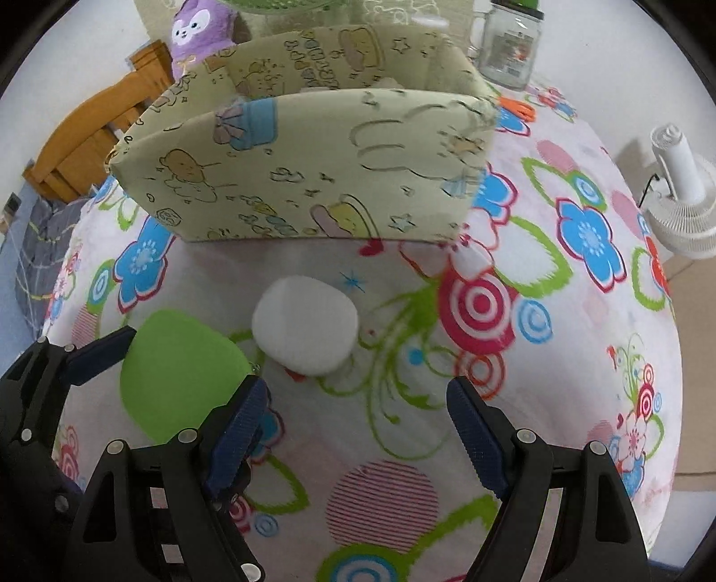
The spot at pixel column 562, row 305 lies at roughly 14 centimetres from the camera.
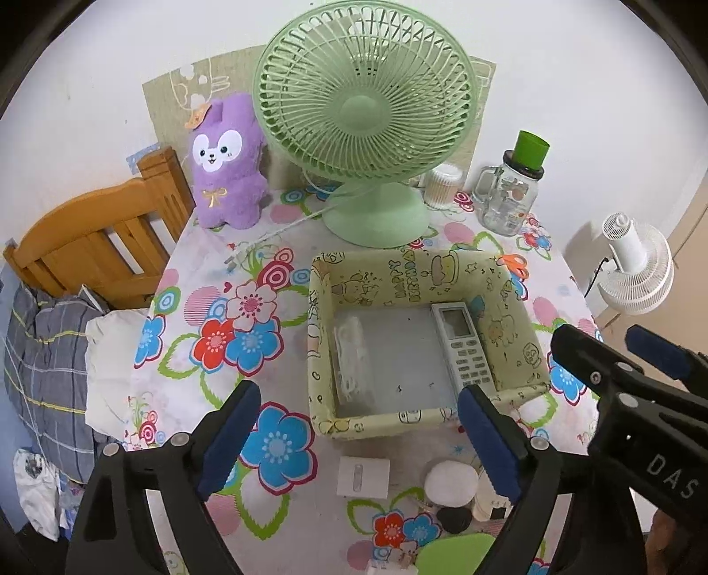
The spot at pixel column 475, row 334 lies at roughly 28 centimetres from the camera.
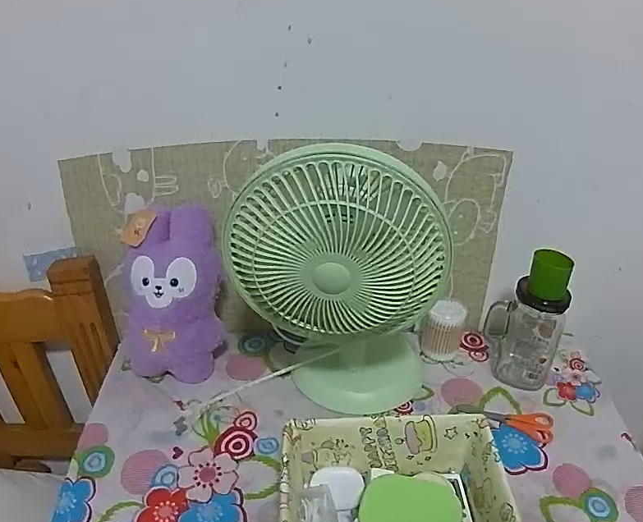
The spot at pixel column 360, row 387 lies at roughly 61 centimetres from the camera.
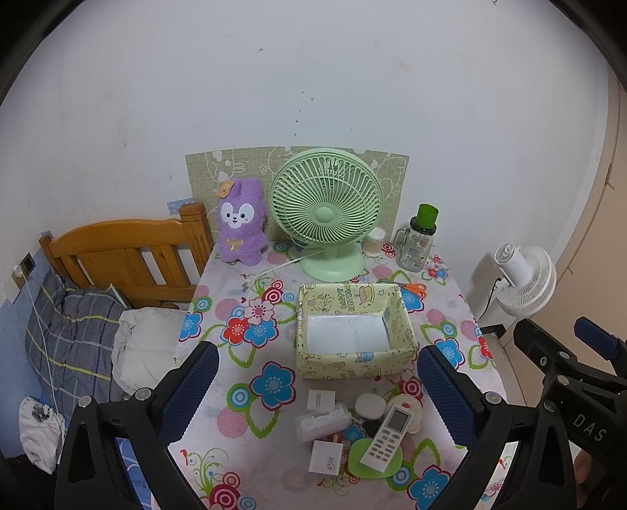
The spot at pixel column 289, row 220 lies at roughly 46 centimetres from the camera.
